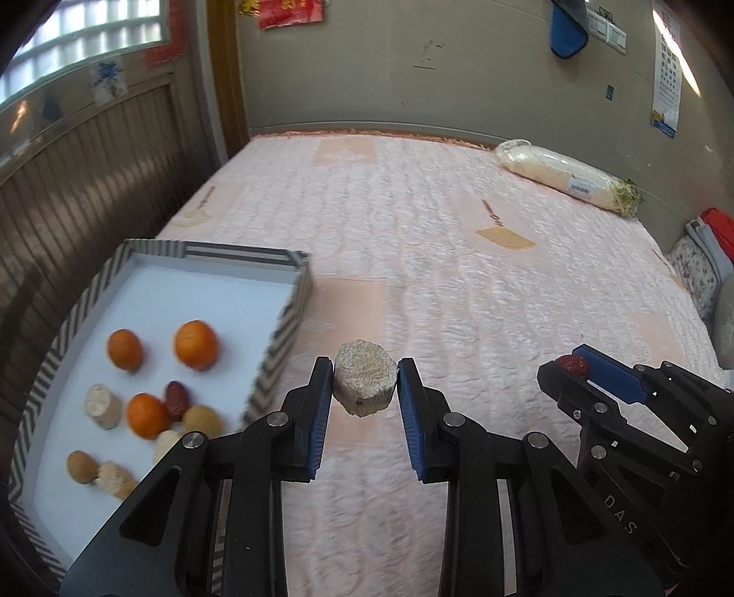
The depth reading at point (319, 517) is 12.2 cm.
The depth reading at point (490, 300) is 22.8 cm.
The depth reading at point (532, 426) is 15.5 cm.
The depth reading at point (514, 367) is 18.6 cm.
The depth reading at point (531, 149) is 37.0 cm.
